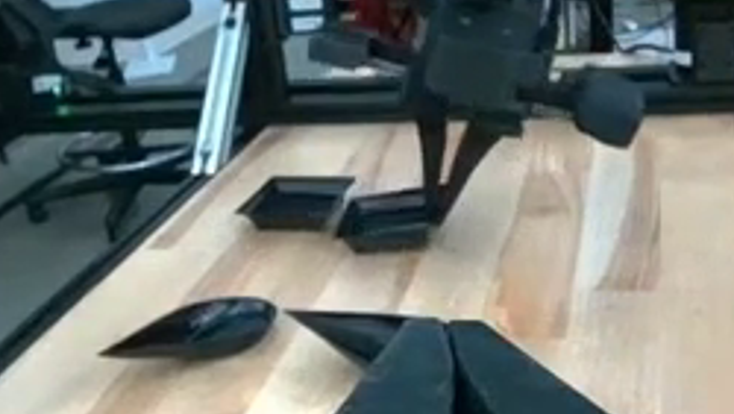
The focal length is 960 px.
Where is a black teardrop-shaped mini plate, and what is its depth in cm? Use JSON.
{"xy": [212, 330], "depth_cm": 47.0}
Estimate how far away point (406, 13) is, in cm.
52.3
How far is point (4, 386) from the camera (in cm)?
47.2
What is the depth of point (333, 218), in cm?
61.0
